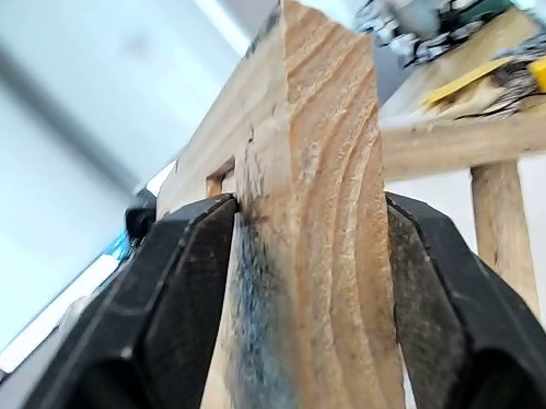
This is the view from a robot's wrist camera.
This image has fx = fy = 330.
<question>Pixel (x=463, y=158) is how far from pixel (x=247, y=55)?
Options: 3.2 inches | 1.6 inches</question>
<answer>3.2 inches</answer>
<question>Pixel (x=320, y=355) is how far from pixel (x=171, y=267)?
Options: 0.1 inches | 0.3 inches | 0.7 inches | 1.4 inches</question>
<answer>1.4 inches</answer>
<question>Pixel (x=488, y=164) is how far from pixel (x=405, y=362)?
Options: 2.0 inches | 3.6 inches</question>
<answer>3.6 inches</answer>
<question>Compared with pixel (x=247, y=55), is pixel (x=320, y=355) farther from the camera?
Options: No | Yes</question>
<answer>No</answer>
<question>Which is further into the scene, pixel (x=488, y=164) or pixel (x=405, y=362)?
Options: pixel (x=405, y=362) | pixel (x=488, y=164)</question>
<answer>pixel (x=488, y=164)</answer>
